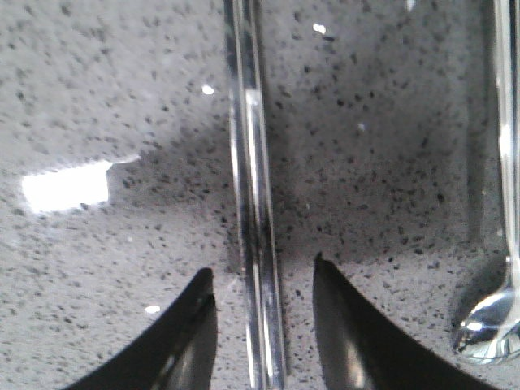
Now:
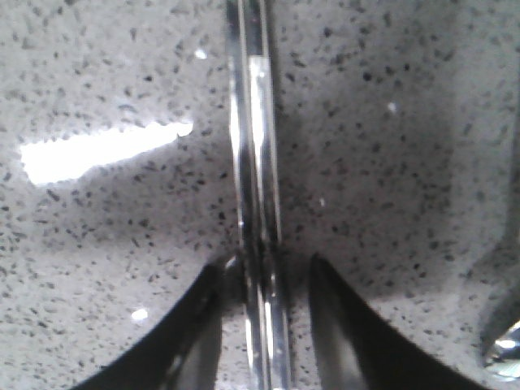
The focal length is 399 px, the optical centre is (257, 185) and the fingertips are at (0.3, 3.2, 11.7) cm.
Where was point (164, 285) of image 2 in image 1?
[174, 282]
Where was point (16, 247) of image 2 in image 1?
[49, 251]
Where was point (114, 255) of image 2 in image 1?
[132, 256]
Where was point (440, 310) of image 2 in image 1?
[414, 299]
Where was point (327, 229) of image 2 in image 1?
[313, 229]
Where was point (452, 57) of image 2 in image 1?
[408, 85]
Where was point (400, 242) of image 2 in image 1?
[375, 239]
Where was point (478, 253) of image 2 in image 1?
[443, 247]
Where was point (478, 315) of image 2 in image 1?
[448, 303]
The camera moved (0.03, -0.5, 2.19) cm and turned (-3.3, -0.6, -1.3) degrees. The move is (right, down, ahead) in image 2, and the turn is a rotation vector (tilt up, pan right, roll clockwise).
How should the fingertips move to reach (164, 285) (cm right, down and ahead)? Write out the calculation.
Match in image 1: (174, 282)
Lens distortion: small
Without the rotation = (174, 282) rotated by (3.3, 0.6, 1.3) degrees = (177, 256)
Parallax in y = 256 − 285 = -29 px
Pixels from centre = 256 − 185 = 71 px
Depth = (focal length × move down − pixels from centre × move ahead) / parallax = (399 × (-0.5) − 71 × 2.19) / (-29) = (-199.5 − 155.49) / (-29) = -354.99 / (-29) = 12.2 cm
Right of the camera = (x − centre x) × depth / focal length = (164 − 257) × 12.2 / 399 = -2.8 cm
Down from the camera = (y − centre y) × depth / focal length = (285 − 185) × 12.2 / 399 = 3.1 cm
Offset = (right, down, depth) − fingertips = (-2.8, 3.1, 12.2) − (0.3, 3.2, 11.7) = (-3.1, -0.1, 0.5) cm
Is that point where the fingertips would close? maybe
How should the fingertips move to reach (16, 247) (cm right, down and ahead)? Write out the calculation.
Match in image 1: (49, 251)
Lens distortion: small
Without the rotation = (49, 251) rotated by (3.3, 0.6, 1.3) degrees = (55, 223)
Parallax in x = 55 − 16 = 39 px
Pixels from centre = 55 − 257 = -202 px
Depth = (focal length × move right − pixels from centre × move ahead) / parallax = (399 × 0.03 − (-202) × 2.19) / 39 = (11.97 − (-442.38)) / 39 = 454.35 / 39 = 11.7 cm
Right of the camera = (x − centre x) × depth / focal length = (16 − 257) × 11.7 / 399 = -7.1 cm
Down from the camera = (y − centre y) × depth / focal length = (247 − 185) × 11.7 / 399 = 1.8 cm
Offset = (right, down, depth) − fingertips = (-7.1, 1.8, 11.7) − (0.3, 3.2, 11.7) = (-7.4, -1.4, 0.0) cm
Is that point where the fingertips would close? no
